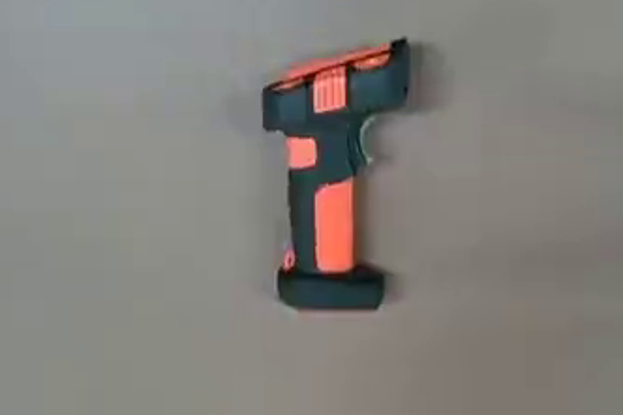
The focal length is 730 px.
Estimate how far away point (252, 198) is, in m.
0.533
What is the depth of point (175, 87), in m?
0.507
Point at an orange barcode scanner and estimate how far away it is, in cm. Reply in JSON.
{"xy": [325, 102], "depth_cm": 47.9}
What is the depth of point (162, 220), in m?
0.539
